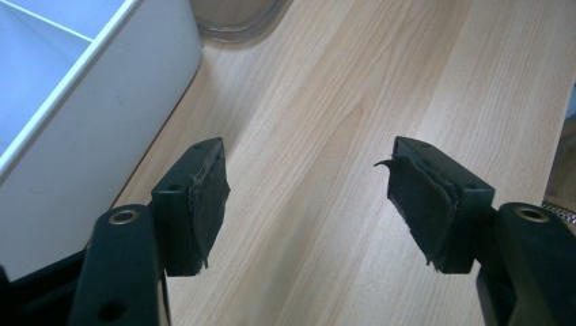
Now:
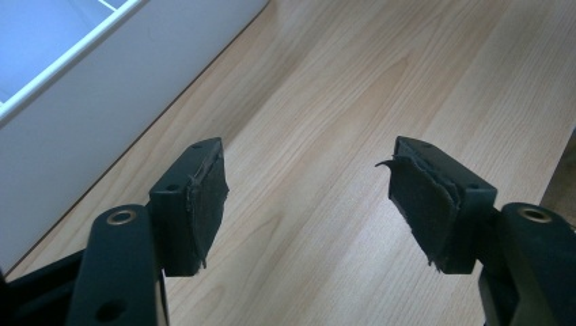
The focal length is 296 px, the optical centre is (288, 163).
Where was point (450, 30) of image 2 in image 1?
[404, 61]
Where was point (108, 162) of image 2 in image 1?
hidden
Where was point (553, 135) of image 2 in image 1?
[533, 164]
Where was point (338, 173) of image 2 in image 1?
[302, 257]
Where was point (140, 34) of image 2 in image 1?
[21, 195]
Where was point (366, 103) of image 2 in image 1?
[322, 168]
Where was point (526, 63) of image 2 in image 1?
[493, 84]
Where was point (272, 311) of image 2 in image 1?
out of view
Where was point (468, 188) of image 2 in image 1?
on the gripper
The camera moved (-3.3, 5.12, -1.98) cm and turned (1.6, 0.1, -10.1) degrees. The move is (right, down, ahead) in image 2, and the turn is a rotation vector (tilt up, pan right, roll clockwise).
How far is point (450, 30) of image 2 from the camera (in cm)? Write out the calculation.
Match in image 1: (404, 61)
Lens distortion: small
Without the rotation = (404, 61) rotated by (-1.6, -0.1, 10.1) degrees = (418, 92)
Parallax in y = 92 - 30 = 62 px
Pixels from centre = 92 - 163 = -71 px
Depth = (focal length · move down - pixels from centre · move ahead) / parallax = (296 · 5.12 - (-71) · (-1.98)) / 62 = (1515.52 - 140.58) / 62 = 1374.94 / 62 = 22.2 cm
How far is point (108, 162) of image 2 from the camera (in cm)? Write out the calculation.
Match in image 1: hidden, so can't triangulate
Depth by eye ≈ 16.1 cm
